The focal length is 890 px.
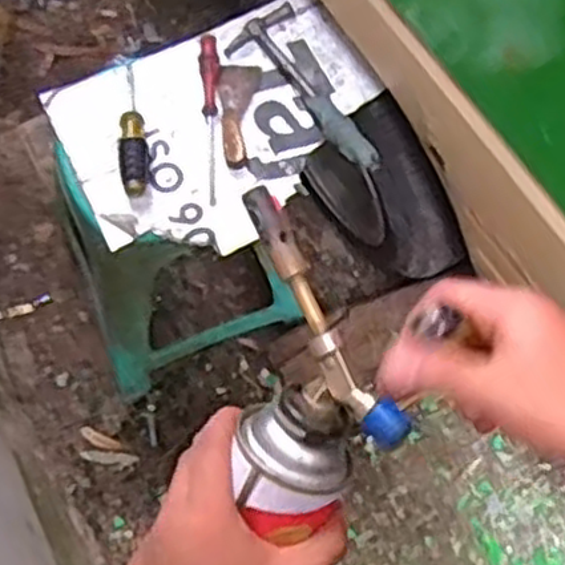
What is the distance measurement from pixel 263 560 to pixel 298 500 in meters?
0.033

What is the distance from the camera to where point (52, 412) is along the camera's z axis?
1.392 m

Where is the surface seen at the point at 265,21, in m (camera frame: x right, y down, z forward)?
(-0.022, -0.324, 1.081)

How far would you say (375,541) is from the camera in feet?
4.391

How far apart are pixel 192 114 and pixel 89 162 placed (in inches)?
5.22

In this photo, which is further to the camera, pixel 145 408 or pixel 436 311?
pixel 145 408

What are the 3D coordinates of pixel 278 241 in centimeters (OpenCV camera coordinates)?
(-0.2, -2.2, 46.3)

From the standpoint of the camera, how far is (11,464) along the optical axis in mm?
1131

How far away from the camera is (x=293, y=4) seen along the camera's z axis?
108.0 centimetres

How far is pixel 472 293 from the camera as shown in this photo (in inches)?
17.12

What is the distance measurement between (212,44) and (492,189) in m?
0.406

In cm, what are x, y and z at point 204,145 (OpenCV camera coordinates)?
(-9.3, -16.3, 104.8)

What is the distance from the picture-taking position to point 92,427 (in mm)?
1395

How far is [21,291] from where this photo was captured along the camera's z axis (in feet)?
4.799

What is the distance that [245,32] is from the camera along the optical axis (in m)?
1.086

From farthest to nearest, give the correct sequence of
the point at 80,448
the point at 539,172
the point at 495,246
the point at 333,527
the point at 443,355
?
the point at 80,448 → the point at 495,246 → the point at 539,172 → the point at 333,527 → the point at 443,355

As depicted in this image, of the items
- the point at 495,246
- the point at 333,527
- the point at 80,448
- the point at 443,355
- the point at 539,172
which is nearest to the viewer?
the point at 443,355

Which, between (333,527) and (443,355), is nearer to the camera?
(443,355)

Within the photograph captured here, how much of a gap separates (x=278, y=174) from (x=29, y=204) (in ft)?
2.079

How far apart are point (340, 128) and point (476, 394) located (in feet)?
2.191

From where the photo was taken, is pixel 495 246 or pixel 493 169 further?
pixel 495 246

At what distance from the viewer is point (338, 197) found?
1.426 meters

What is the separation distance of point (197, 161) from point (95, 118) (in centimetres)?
13.0
